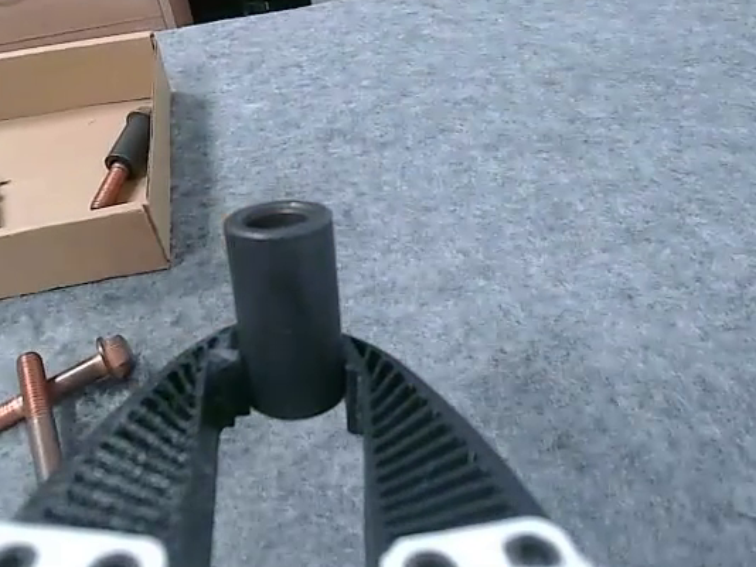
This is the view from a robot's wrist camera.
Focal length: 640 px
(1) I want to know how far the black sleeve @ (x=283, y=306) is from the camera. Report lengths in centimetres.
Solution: It's about 11.6 cm away.
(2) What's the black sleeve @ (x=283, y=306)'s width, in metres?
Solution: My estimate is 0.020 m.
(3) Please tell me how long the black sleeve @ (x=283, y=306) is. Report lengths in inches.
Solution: It's 1.6 in long.
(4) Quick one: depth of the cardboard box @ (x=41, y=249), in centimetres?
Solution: About 27.1 cm from the camera.
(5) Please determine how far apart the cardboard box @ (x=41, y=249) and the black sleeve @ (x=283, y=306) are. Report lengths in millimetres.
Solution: I get 191 mm.
